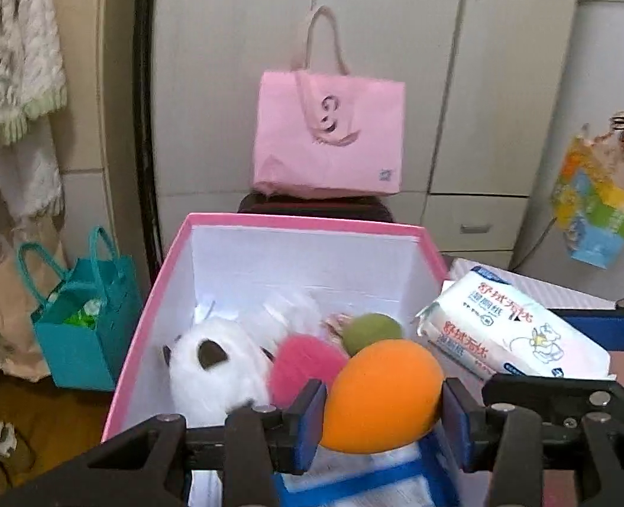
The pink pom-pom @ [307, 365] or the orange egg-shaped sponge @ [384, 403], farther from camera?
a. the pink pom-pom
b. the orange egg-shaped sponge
a.
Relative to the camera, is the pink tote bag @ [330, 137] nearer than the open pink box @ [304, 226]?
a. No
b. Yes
a.
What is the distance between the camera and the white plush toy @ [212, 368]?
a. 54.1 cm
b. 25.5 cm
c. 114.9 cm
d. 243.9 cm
b.
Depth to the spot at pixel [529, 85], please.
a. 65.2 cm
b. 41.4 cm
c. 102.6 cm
c.
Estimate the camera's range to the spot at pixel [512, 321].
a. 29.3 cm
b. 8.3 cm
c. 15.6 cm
c.
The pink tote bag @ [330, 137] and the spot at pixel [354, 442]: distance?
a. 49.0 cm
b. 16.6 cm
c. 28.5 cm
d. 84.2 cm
d.
